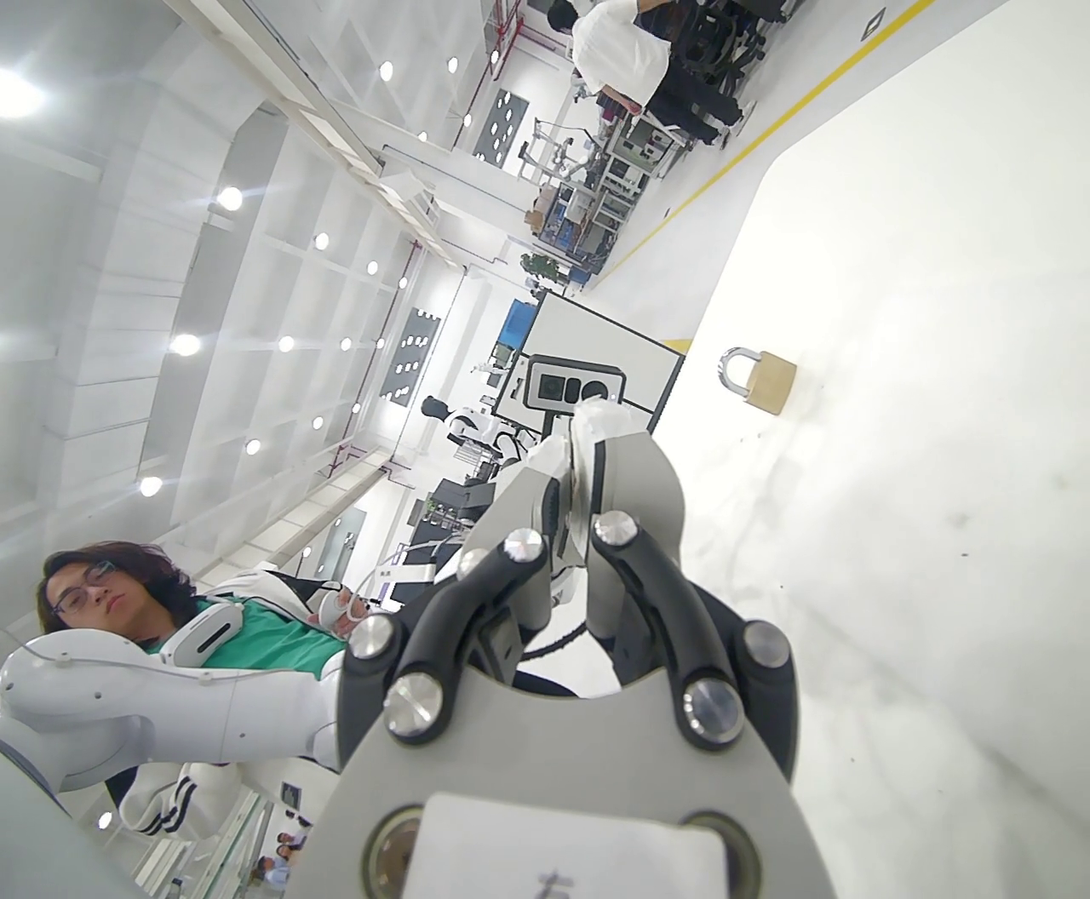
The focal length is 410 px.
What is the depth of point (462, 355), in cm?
597.3
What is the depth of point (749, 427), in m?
0.36
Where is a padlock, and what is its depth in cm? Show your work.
Location: (770, 382)
Opposite edges: (744, 399), (766, 352)
Size in pixels = √((766 - 744)² + (399 - 352)²) = 52 px
True size ≈ 4.3 cm
Depth = focal length · true size / size in pixels = 410 · 4.3 / 52 = 33.9 cm
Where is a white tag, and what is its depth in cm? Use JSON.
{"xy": [474, 847], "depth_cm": 4.4}
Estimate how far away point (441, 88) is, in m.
4.73
